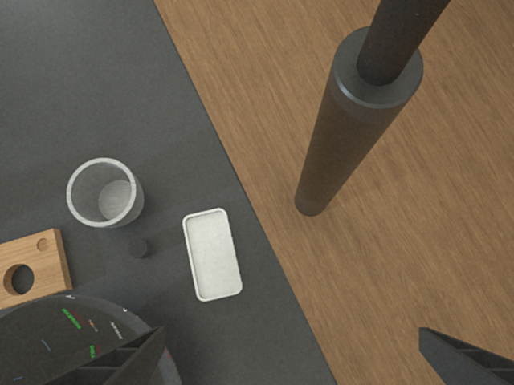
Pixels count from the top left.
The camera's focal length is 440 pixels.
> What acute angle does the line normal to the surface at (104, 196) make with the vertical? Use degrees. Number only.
0
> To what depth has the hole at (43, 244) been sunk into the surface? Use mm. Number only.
3
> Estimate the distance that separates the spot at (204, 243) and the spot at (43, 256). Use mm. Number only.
152
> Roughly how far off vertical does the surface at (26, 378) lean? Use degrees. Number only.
40
